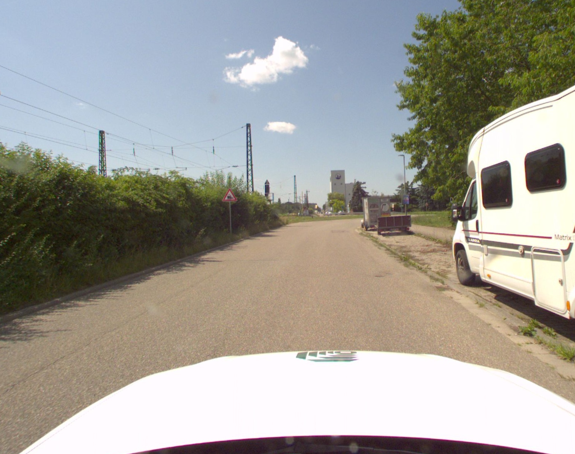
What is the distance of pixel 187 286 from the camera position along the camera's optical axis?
793 cm

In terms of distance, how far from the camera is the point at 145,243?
12.1 m

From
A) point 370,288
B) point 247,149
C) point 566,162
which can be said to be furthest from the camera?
point 247,149

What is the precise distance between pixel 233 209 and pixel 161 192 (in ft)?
36.1

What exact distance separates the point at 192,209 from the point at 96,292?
8.72 metres

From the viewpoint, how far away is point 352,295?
6520 millimetres

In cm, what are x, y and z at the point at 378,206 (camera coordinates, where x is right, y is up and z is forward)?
(661, 144, 2603)

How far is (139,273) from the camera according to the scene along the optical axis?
962cm

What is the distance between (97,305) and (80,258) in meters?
1.78

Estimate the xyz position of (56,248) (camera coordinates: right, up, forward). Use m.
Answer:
(-4.91, -0.44, 8.53)

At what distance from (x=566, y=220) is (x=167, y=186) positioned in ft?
39.2

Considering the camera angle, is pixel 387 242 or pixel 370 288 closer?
pixel 370 288

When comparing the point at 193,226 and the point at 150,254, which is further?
the point at 193,226

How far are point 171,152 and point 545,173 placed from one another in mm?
39627

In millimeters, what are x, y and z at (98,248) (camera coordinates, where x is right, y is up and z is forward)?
(-4622, -518, 9750)

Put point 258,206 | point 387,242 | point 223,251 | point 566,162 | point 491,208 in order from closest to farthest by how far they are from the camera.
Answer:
point 566,162
point 491,208
point 223,251
point 387,242
point 258,206

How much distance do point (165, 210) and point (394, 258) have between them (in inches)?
314

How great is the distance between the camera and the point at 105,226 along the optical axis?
958 cm

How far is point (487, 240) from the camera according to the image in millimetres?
5511

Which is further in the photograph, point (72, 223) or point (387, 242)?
point (387, 242)

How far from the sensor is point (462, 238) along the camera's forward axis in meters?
6.96

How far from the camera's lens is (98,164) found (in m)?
40.8

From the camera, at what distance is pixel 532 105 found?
404 cm
